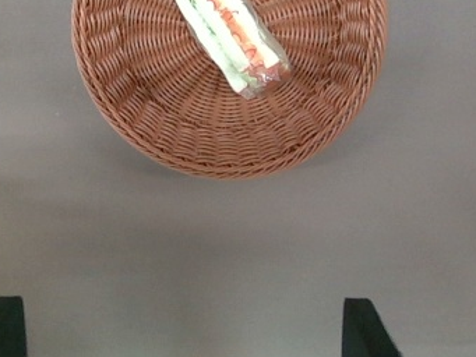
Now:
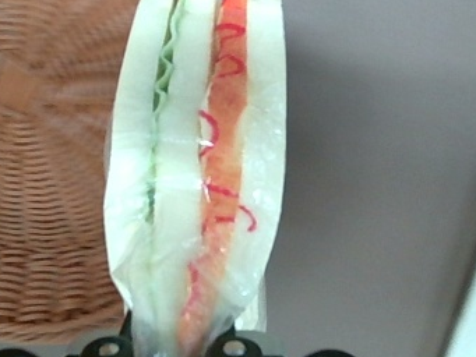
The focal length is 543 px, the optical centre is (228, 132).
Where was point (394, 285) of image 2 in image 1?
[472, 88]
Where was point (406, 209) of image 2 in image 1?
[467, 38]
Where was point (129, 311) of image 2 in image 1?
on the gripper
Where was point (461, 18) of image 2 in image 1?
out of view
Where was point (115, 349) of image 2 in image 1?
on the gripper
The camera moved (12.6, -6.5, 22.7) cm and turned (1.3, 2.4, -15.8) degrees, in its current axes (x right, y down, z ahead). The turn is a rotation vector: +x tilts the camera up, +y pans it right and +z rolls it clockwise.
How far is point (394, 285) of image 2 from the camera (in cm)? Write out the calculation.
In image 1: (472, 88)
Lens distortion: small
Without the rotation = (472, 88) rotated by (-1.3, -2.4, 15.8) degrees = (446, 165)
Disparity in y = 165 - 285 = -120 px
Pixels from centre = 165 - 132 = 33 px
Depth = (focal length * move down - pixels from centre * move ahead) / disparity = (543 * (-6.5) - 33 * 22.7) / (-120) = (-3529.5 - 749.1) / (-120) = -4278.6 / (-120) = 35.7 cm
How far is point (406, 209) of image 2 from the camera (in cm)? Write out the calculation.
In image 1: (467, 38)
Lens distortion: small
Without the rotation = (467, 38) rotated by (-1.3, -2.4, 15.8) degrees = (455, 116)
Disparity in y = 116 - 209 = -93 px
Pixels from centre = 116 - 132 = -16 px
Depth = (focal length * move down - pixels from centre * move ahead) / disparity = (543 * (-6.5) - (-16) * 22.7) / (-93) = (-3529.5 - (-363.2)) / (-93) = -3166.3 / (-93) = 34.0 cm
